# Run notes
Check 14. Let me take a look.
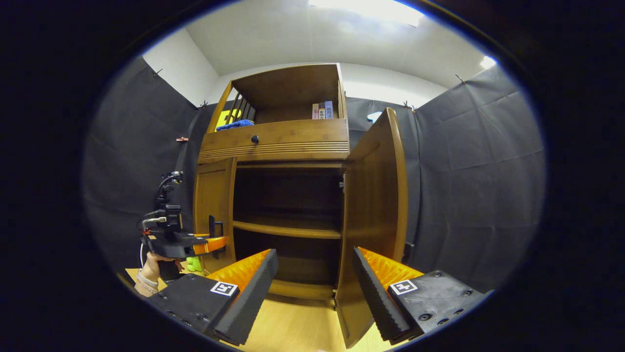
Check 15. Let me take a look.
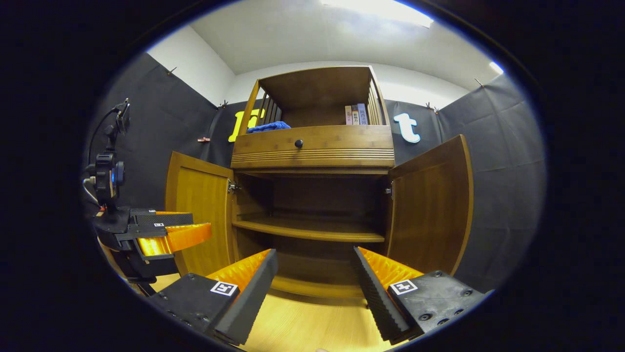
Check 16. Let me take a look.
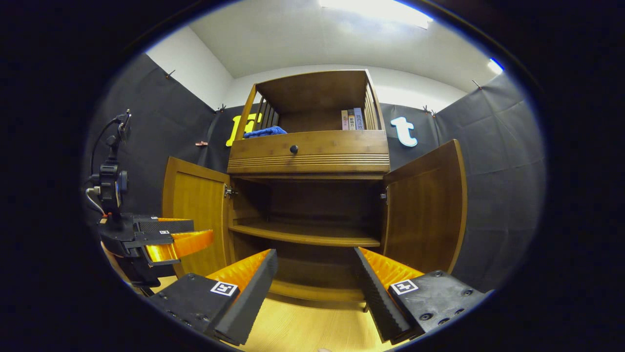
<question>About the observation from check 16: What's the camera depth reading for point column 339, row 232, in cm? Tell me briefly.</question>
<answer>The camera depth at point column 339, row 232 is 57.2 cm.</answer>
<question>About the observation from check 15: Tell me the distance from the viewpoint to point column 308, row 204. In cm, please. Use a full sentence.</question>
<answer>Along the camera's viewing axis, point column 308, row 204 is 79.5 cm out.</answer>
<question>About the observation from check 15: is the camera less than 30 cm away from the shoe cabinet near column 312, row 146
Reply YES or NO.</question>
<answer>NO</answer>
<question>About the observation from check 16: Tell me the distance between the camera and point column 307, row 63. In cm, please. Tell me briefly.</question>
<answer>Point column 307, row 63 is at a depth of 151.3 cm.</answer>
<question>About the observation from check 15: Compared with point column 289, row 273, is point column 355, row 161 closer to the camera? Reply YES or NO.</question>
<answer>YES</answer>
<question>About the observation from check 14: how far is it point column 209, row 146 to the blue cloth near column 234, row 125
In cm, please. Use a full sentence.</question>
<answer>Between point column 209, row 146 and the blue cloth near column 234, row 125, the distance is 14.2 cm.</answer>
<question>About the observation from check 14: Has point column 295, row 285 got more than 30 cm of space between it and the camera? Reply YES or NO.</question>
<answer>YES</answer>
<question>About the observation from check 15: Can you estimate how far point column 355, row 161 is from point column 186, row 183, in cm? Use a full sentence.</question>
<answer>Taking depth into account, point column 186, row 183 and point column 355, row 161 are 49.7 cm apart.</answer>
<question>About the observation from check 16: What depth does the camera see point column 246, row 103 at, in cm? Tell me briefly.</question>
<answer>The depth of point column 246, row 103 is 63.2 cm.</answer>
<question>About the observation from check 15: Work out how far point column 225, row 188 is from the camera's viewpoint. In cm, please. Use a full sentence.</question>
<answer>Looking through the camera, point column 225, row 188 is about 50.8 cm away.</answer>
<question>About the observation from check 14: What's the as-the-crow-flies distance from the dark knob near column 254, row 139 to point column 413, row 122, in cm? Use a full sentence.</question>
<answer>The 3D distance between the dark knob near column 254, row 139 and point column 413, row 122 comes to 119.2 cm.</answer>
